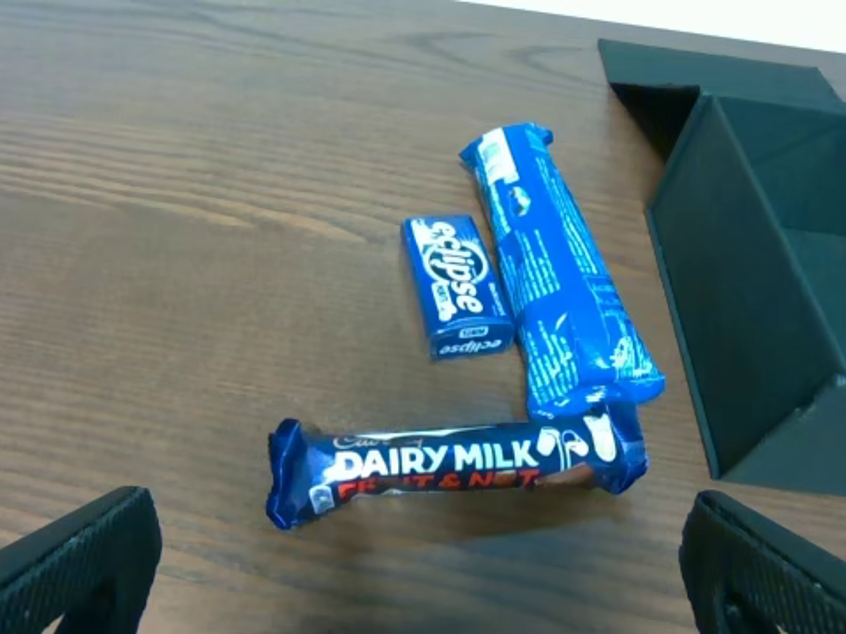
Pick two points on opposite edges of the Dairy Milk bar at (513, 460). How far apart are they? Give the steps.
Actual size ≈ 14.0 cm
Edge pixels: (271, 475), (646, 452)
Size in pixels = √((646 − 271)² + (475 − 452)²) = 376 px
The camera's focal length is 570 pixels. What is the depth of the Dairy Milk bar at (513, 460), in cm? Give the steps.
Depth = focal length × actual size / size in pixels = 570 × 14.0 / 376 = 21.2 cm
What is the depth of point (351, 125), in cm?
38.5
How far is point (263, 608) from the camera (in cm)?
19.3
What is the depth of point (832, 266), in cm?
33.2
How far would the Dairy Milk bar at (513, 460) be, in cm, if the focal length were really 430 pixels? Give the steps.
Depth = focal length × actual size / size in pixels = 430 × 14.0 / 376 = 16.0 cm
